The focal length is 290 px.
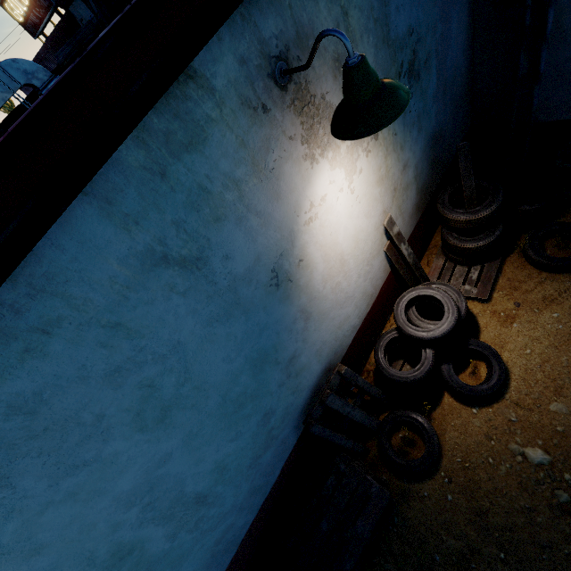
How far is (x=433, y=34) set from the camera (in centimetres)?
284

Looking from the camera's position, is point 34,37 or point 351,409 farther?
point 34,37

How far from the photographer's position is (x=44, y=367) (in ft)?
4.35

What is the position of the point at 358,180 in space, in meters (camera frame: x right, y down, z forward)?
(0.68, -0.98, 2.68)

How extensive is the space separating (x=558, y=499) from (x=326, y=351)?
261 centimetres

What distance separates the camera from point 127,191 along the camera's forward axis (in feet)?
4.43

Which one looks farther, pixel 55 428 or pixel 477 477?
pixel 477 477

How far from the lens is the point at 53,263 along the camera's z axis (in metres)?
1.24

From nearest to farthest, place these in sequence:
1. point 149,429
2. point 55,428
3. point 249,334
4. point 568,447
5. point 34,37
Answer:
point 55,428 → point 149,429 → point 249,334 → point 568,447 → point 34,37

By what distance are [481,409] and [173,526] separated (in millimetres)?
3426

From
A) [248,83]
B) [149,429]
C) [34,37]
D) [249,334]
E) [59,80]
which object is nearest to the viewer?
[59,80]

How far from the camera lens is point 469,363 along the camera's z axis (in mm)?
3645

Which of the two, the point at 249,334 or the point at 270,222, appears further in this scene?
the point at 249,334

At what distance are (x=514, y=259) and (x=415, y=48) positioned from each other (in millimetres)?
2986

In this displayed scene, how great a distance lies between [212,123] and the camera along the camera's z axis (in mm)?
1543

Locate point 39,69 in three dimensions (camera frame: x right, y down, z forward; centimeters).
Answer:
(-490, -431, 569)

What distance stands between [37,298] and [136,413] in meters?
0.90

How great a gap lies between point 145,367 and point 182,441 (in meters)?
0.76

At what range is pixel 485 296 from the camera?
3.78 metres

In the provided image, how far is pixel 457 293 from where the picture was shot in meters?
3.39

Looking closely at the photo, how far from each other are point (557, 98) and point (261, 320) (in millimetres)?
4642

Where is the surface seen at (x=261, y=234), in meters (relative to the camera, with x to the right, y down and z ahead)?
(-0.17, -0.36, 2.03)

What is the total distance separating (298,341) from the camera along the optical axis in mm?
2777
